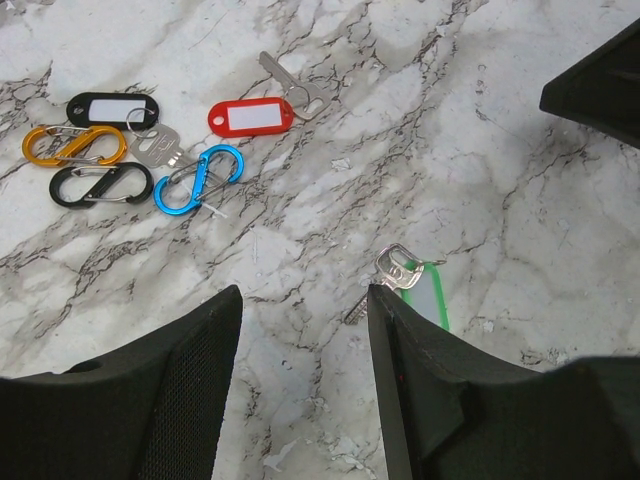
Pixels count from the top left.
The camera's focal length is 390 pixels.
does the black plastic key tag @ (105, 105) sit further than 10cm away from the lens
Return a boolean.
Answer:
True
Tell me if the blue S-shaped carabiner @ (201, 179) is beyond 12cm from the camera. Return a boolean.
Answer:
True
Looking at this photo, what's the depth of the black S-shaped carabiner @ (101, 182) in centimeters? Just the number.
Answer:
20.3
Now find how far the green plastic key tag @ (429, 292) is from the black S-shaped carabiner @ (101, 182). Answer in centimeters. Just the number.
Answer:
18.4
